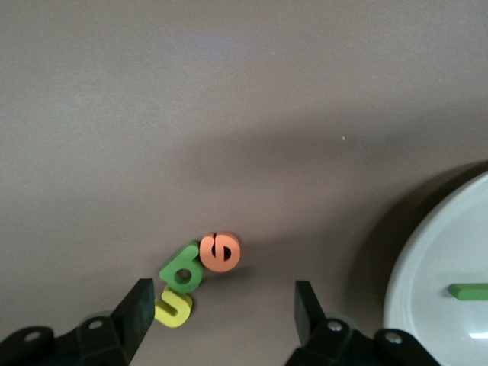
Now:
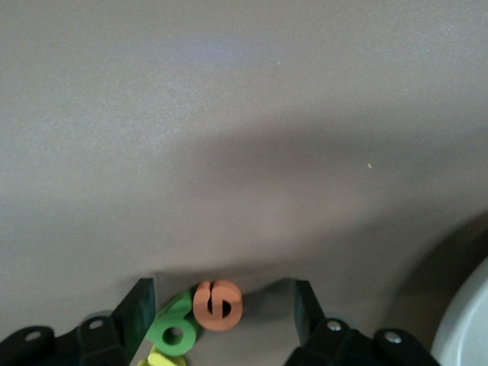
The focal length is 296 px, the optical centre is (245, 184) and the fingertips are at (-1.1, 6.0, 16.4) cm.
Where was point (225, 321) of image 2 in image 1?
[226, 263]
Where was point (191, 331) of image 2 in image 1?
[198, 272]
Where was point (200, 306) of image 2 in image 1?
[205, 251]
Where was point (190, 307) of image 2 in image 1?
[197, 252]
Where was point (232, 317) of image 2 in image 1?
[232, 260]
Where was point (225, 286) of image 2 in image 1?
[226, 235]
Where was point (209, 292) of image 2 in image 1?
[213, 239]
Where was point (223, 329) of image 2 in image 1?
[224, 270]
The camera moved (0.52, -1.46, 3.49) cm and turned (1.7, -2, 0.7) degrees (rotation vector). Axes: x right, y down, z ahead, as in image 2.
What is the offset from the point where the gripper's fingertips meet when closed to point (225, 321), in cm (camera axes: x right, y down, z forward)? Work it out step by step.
Match in image 1: (226, 263)
Lens distortion: small
Without the rotation = (226, 263) rotated by (-1.7, 2, -0.7) degrees = (237, 273)
Parallax in y = 273 - 321 = -48 px
Pixels from centre = 273 - 184 = 89 px
Depth = (focal length * move down - pixels from centre * move ahead) / parallax = (296 * (-1.46) - 89 * 3.49) / (-48) = (-432.16 - 310.61) / (-48) = -742.77 / (-48) = 15.5 cm
Right of the camera = (x - centre x) * depth / focal length = (225 - 245) * 15.5 / 296 = -1.0 cm
Down from the camera = (y - centre y) * depth / focal length = (321 - 184) * 15.5 / 296 = 7.2 cm
From the fingertips = (right, down, depth) - fingertips = (-1.0, 7.2, 15.5) - (-1.1, 6.0, 16.4) = (0.1, 1.2, -0.9) cm
Between the fingers? maybe
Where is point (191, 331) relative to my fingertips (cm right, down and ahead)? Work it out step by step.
Match in image 1: (198, 272)
Lens distortion: small
Without the rotation = (198, 272) rotated by (-1.7, 2, -0.7) degrees = (209, 282)
Parallax in y = 282 - 331 = -49 px
Pixels from centre = 282 - 184 = 98 px
Depth = (focal length * move down - pixels from centre * move ahead) / parallax = (296 * (-1.46) - 98 * 3.49) / (-49) = (-432.16 - 342.02) / (-49) = -774.18 / (-49) = 15.8 cm
Right of the camera = (x - centre x) * depth / focal length = (191 - 245) * 15.8 / 296 = -2.9 cm
Down from the camera = (y - centre y) * depth / focal length = (331 - 184) * 15.8 / 296 = 7.8 cm
From the fingertips = (right, down, depth) - fingertips = (-2.9, 7.8, 15.8) - (-1.1, 6.0, 16.4) = (-1.8, 1.8, -0.6) cm
Between the fingers? no
